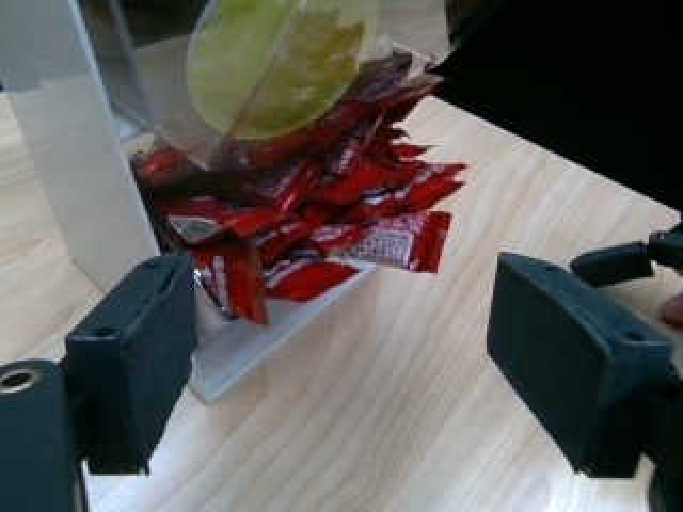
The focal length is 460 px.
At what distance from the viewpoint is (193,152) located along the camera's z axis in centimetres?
12.2

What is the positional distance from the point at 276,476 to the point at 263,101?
155mm

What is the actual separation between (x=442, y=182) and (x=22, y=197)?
262mm

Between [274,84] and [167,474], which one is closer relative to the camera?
[274,84]

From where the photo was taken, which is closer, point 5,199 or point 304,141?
point 304,141

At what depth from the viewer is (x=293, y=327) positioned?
248 mm

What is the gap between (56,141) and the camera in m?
0.17

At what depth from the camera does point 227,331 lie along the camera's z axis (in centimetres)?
23.7

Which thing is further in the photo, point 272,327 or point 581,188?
point 581,188

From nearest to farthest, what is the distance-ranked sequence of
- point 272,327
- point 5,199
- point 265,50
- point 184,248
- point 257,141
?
point 265,50 < point 257,141 < point 184,248 < point 272,327 < point 5,199

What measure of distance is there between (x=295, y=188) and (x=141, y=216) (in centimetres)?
5.2

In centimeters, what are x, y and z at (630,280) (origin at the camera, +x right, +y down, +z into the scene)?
(17.2, 1.5, 29.2)

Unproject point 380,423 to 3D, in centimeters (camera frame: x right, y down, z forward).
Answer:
(1.8, 8.0, 22.3)

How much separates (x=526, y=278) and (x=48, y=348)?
8.76 inches

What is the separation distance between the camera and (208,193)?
0.15 m

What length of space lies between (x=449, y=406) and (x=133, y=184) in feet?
0.59

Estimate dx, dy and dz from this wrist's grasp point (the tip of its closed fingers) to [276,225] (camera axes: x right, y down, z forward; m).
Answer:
(-0.022, -0.018, 0.047)

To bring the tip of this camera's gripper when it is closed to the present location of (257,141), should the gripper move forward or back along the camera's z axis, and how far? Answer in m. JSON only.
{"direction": "forward", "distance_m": 0.021}

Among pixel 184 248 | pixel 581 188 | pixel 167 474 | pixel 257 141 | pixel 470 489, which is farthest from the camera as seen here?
pixel 581 188

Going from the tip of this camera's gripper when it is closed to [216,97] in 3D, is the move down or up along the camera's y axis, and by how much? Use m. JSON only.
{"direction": "up", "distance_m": 0.046}

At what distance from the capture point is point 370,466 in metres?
0.21

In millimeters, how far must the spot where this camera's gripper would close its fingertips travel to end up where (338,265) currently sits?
42

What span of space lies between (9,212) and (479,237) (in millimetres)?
307

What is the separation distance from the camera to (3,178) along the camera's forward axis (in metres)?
0.29

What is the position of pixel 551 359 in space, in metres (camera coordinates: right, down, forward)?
(0.036, 0.018, 0.084)

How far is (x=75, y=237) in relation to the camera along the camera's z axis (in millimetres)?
224

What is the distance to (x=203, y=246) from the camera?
15.7 centimetres
